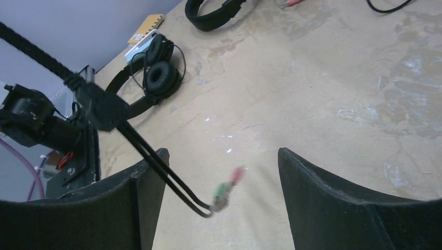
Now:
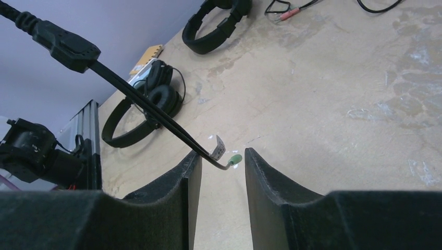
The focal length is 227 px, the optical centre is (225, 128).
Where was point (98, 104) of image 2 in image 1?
[94, 70]
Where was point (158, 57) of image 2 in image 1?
[159, 28]
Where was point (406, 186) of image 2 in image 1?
[378, 186]
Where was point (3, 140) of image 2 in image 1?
[2, 106]
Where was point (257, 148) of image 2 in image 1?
[250, 135]
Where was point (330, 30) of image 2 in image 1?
[335, 25]
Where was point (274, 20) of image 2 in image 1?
[281, 5]
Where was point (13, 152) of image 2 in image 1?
[12, 119]
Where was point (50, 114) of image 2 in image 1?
[44, 76]
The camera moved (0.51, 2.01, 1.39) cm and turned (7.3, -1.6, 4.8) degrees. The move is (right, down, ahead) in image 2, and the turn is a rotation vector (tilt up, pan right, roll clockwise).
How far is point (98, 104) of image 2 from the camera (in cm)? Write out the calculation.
Same point in image 1: (94, 70)
Lens distortion: small
Corrected for the turn = (94, 70) rotated by (-7.3, 1.6, -4.8) degrees = (102, 111)
Disparity in y = 111 - 104 = 7 px, too small to triangulate
Depth by eye ≈ 70.4 cm
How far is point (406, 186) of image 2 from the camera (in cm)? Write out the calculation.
Same point in image 1: (378, 186)
Lens distortion: small
Corrected for the turn = (378, 186) rotated by (-7.3, 1.6, -4.8) degrees = (400, 205)
Disparity in y = 205 - 186 = 19 px
Pixels from centre = 205 - 128 = 77 px
Depth = (focal length * move down - pixels from centre * move ahead) / disparity = (227 * 2.01 - 77 * 1.39) / 19 = (456.27 - 107.03) / 19 = 349.24 / 19 = 18.4 cm
